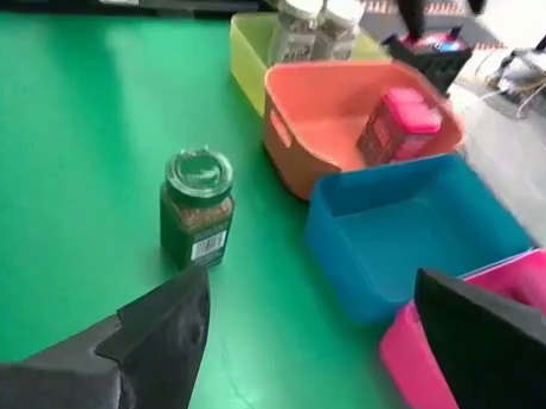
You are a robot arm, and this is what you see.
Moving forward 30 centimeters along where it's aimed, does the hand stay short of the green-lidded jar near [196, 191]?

No.

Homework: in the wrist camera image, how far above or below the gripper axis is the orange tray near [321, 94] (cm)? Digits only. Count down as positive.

-2.9

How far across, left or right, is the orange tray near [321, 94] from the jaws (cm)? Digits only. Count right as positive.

3.6

